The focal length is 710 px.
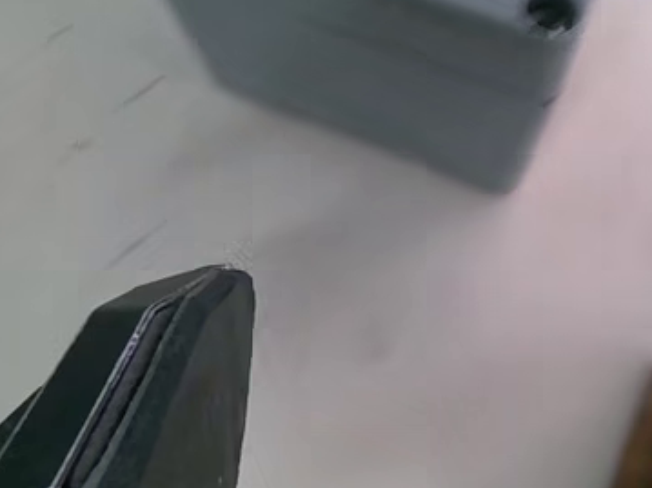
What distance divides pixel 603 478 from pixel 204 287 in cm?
8.8

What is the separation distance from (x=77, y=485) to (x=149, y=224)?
0.306 ft

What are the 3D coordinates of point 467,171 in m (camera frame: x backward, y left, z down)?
(-0.138, -0.028, -0.014)

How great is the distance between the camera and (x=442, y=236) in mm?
142

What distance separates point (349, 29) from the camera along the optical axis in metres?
0.109

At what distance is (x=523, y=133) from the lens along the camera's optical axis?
11.5 centimetres

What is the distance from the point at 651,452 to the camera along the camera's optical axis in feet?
0.417

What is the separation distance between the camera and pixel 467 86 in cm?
10.9

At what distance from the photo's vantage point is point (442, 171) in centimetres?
14.3

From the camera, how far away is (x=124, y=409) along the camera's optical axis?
65 mm

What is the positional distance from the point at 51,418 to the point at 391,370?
80 millimetres

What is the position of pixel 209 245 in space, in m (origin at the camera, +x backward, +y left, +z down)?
(-0.145, 0.022, 0.000)

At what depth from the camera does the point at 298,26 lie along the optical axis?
11.4 cm

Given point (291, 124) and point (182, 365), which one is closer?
point (182, 365)

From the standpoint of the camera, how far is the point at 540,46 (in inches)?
3.63

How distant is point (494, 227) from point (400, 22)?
55 mm

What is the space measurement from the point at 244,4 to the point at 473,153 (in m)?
0.048

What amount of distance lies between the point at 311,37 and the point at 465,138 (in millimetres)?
32

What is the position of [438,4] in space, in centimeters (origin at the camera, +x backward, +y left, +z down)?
(-9.3, -1.5, -3.2)
